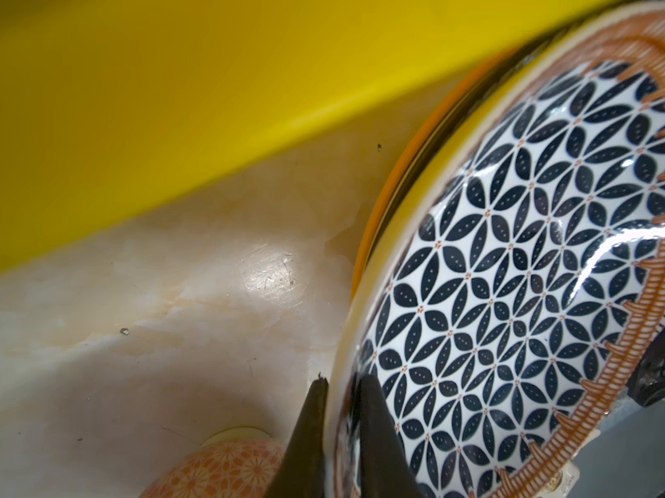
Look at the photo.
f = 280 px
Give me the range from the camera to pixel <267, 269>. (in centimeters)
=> Estimated at 13.7 centimeters.
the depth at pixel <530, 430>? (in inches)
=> Around 6.6 inches.
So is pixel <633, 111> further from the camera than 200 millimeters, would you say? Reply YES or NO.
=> NO.
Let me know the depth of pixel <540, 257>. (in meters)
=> Around 0.144 meters.
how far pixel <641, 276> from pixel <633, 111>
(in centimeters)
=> Around 9.6 centimeters, point to point.
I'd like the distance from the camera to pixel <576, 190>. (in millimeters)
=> The depth is 132 millimeters.
